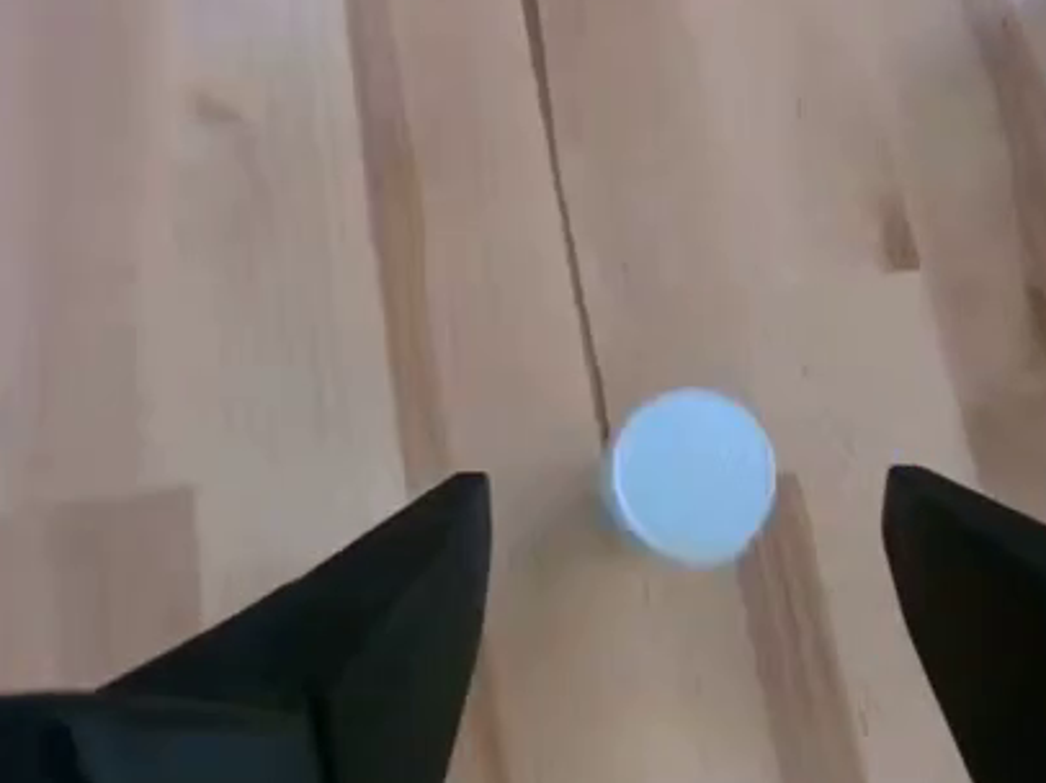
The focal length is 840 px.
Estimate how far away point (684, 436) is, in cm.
12.6
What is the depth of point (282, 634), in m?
0.065
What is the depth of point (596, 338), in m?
0.193
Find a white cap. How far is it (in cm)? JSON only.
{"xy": [691, 454], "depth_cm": 12.5}
